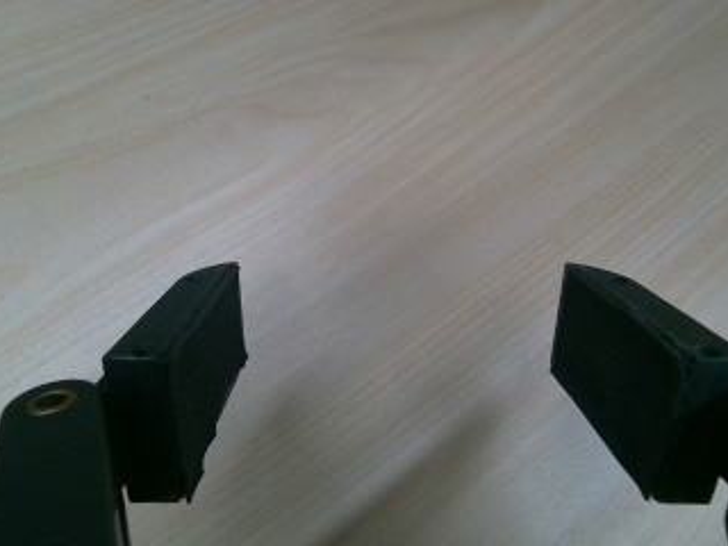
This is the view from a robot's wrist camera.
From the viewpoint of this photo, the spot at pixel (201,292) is 9 cm away.
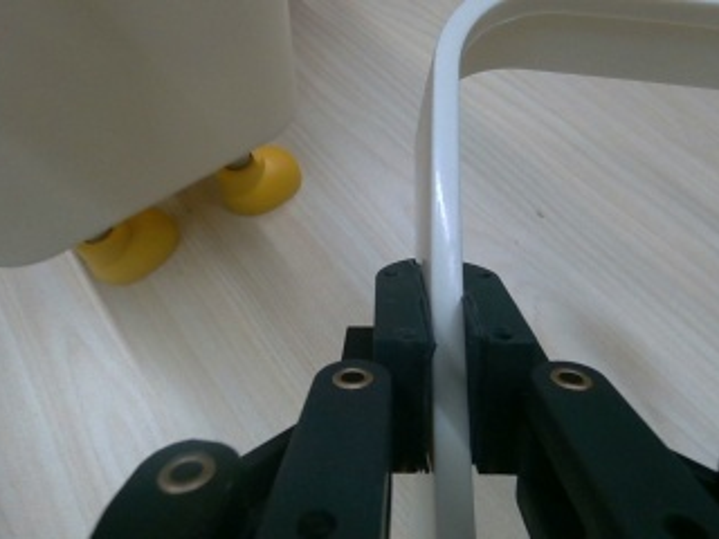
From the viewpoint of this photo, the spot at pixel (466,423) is 8 cm away.
